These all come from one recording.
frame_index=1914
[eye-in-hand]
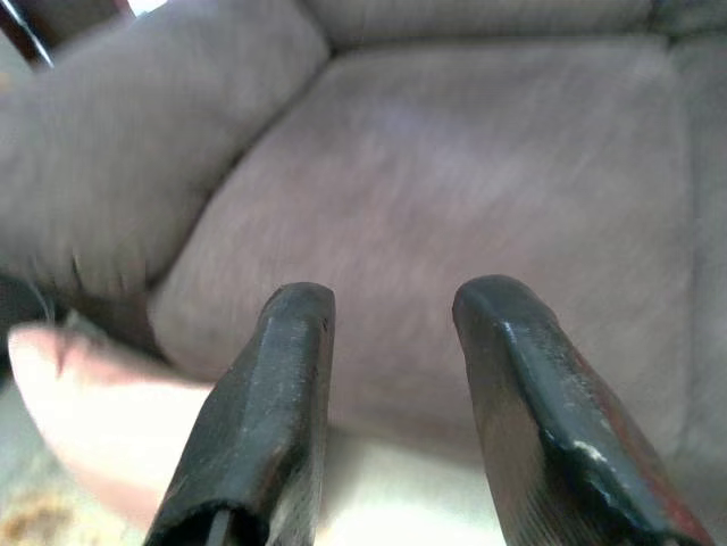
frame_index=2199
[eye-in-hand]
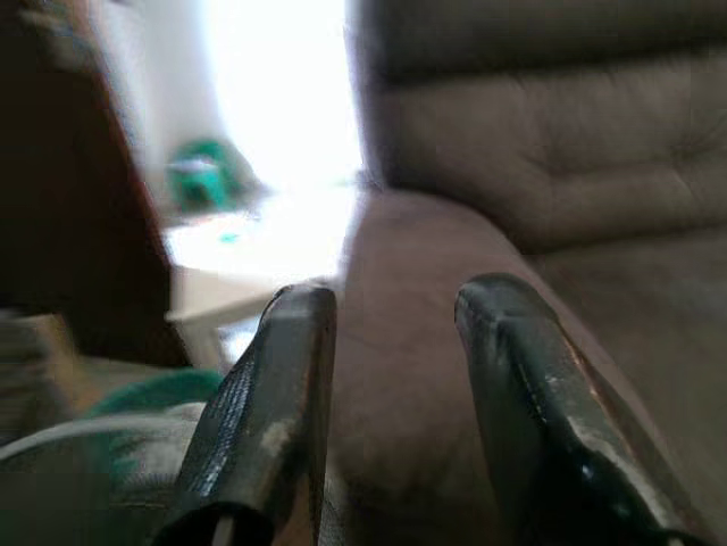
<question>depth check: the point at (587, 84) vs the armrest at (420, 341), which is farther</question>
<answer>The point at (587, 84)</answer>
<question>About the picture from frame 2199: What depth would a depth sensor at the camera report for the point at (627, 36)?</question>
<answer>77.7 cm</answer>
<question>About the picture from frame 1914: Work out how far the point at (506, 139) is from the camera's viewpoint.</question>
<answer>45.9 cm</answer>
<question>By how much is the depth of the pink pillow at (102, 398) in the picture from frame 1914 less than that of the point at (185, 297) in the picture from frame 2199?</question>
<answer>46.7 cm</answer>
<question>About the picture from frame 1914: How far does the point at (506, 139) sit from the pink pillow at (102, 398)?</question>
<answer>55.4 cm</answer>
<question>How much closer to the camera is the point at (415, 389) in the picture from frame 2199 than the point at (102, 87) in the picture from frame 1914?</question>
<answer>18.7 cm</answer>
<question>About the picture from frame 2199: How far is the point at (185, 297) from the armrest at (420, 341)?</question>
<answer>81.2 cm</answer>
